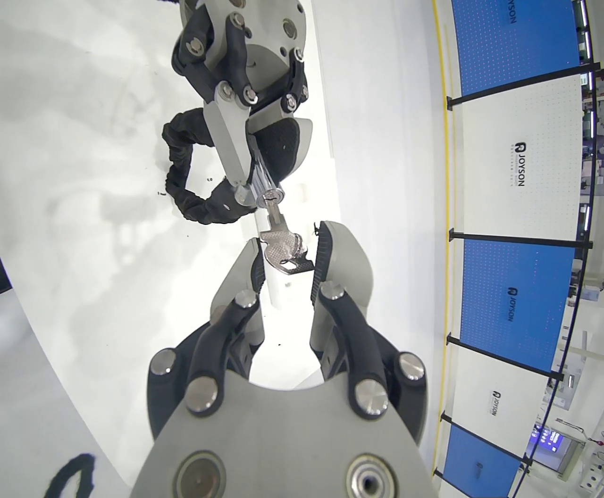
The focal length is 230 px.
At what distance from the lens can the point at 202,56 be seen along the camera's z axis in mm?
112

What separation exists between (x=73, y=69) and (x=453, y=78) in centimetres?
302.0

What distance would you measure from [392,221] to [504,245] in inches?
56.21

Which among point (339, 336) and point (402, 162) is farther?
point (402, 162)

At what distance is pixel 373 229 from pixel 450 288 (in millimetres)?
1948

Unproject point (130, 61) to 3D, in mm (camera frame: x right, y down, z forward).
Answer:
(-240, -264, 308)

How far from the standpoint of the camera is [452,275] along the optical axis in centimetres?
278.9

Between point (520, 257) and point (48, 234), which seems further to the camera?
point (520, 257)

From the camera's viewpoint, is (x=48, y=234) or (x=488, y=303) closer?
(x=48, y=234)

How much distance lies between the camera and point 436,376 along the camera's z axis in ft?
9.323

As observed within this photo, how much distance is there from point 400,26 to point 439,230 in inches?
75.37

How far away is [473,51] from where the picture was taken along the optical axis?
1.950 m

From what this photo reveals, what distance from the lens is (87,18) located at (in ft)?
0.877

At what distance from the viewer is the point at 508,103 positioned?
1.857 m

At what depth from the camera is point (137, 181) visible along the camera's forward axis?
336 mm

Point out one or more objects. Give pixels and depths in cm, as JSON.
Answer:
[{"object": "key", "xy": [279, 247], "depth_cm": 11.7}, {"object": "keyhole", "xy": [269, 197], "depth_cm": 14.0}]

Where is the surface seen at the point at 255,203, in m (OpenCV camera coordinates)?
(-0.026, -0.025, 0.148)

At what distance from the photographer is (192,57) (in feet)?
0.363
